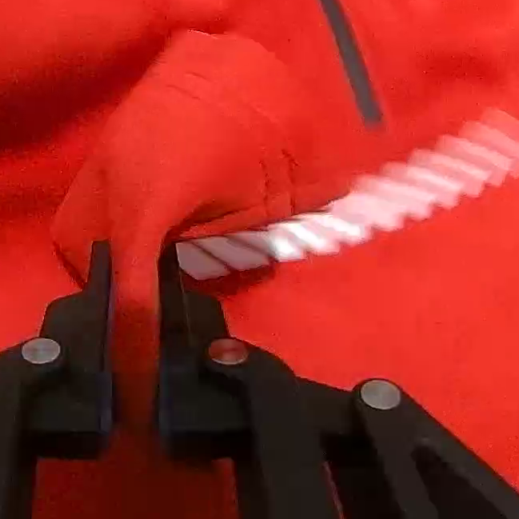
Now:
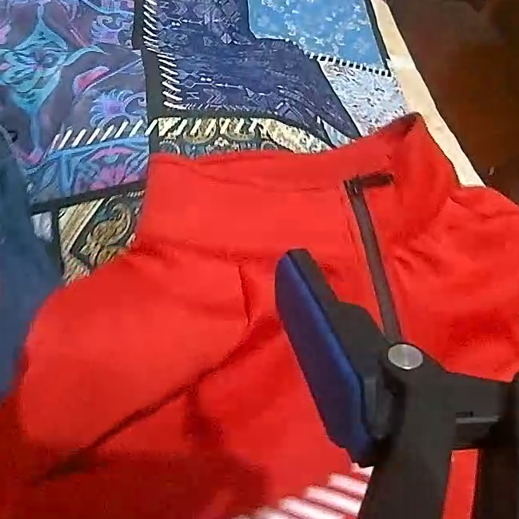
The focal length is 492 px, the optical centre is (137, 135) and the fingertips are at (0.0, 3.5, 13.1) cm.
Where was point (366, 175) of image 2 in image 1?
out of view
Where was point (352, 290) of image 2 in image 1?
[295, 8]
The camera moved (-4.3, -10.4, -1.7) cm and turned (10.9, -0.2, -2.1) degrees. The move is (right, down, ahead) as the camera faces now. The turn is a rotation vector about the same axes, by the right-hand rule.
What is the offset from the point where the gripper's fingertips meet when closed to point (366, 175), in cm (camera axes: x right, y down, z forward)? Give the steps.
In image 1: out of view, so can't triangulate
Depth by eye ≈ 28.8 cm
Right of the camera ≈ 14.6 cm
Down from the camera ≈ 2.5 cm
Offset = (right, down, depth) - fingertips = (14.6, 2.5, 28.8) - (0.0, 3.5, 13.1) = (14.6, -1.0, 15.7) cm
Between the fingers? no
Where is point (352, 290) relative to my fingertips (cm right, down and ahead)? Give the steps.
In image 1: (295, 8)
Lens distortion: too large to triangulate
Depth by eye ≈ 25.2 cm
Right of the camera ≈ 12.3 cm
Down from the camera ≈ 8.9 cm
Offset = (right, down, depth) - fingertips = (12.3, 8.9, 25.2) - (0.0, 3.5, 13.1) = (12.3, 5.4, 12.1) cm
Between the fingers? no
